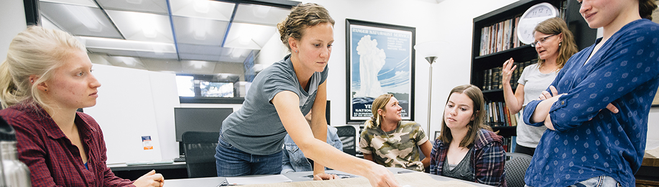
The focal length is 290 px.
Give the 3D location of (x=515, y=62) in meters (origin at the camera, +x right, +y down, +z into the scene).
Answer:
(1.82, -0.31, 2.84)

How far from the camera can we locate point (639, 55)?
30.4 inches

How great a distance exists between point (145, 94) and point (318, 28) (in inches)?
70.3

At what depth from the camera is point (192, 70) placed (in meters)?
2.74

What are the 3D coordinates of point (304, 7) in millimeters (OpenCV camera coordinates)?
(-87, -304, 1020)

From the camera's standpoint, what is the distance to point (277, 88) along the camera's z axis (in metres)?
0.91

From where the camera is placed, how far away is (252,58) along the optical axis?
2.98m

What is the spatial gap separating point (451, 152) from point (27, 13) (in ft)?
10.9

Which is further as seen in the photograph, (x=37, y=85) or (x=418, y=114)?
(x=418, y=114)

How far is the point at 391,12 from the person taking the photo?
3484 millimetres

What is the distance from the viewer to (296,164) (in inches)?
83.2

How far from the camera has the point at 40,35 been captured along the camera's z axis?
2.23 feet

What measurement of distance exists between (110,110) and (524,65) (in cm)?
336

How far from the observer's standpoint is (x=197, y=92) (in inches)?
108

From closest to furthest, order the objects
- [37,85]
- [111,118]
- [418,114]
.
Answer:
[37,85] → [111,118] → [418,114]

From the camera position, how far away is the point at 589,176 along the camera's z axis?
0.81m

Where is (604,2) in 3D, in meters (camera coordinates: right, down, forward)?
(0.80, -0.27, 0.84)

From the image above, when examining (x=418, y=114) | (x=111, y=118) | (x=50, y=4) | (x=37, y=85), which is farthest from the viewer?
(x=418, y=114)

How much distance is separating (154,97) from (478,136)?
225 centimetres

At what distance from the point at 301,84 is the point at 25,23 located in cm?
272

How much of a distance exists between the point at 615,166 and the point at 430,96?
95.4 inches
